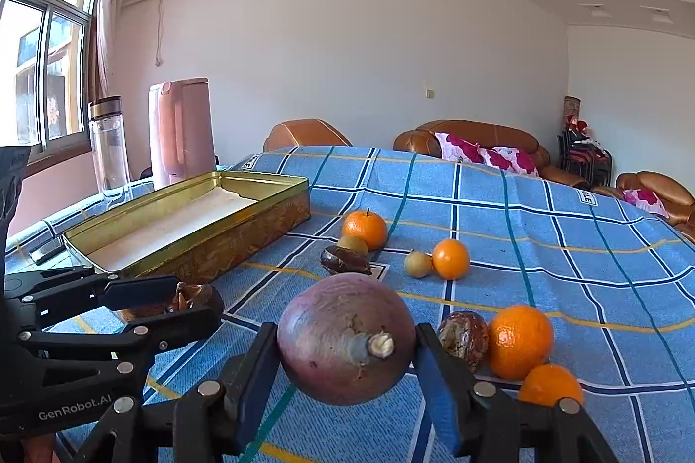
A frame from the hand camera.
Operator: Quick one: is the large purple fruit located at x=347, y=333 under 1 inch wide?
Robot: Nope
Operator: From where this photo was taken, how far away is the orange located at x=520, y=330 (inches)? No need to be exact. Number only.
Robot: 6
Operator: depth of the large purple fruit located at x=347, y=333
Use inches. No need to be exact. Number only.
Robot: 4
